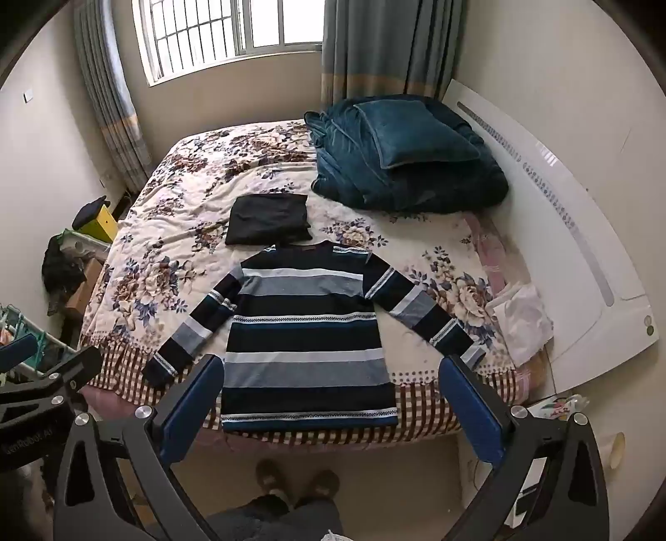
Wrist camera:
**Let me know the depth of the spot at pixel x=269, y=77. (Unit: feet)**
4.6 feet.

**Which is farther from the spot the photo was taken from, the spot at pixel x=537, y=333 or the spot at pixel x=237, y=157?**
The spot at pixel x=237, y=157 is further.

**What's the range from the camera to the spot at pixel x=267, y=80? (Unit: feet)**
4.7 feet from the camera.

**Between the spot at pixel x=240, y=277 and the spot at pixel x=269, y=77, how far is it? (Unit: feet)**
Roughly 5.2 feet in a straight line.

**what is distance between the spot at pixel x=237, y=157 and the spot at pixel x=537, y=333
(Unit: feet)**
I get 6.3 feet.

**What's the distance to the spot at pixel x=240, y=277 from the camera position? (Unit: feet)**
About 3.1 feet.

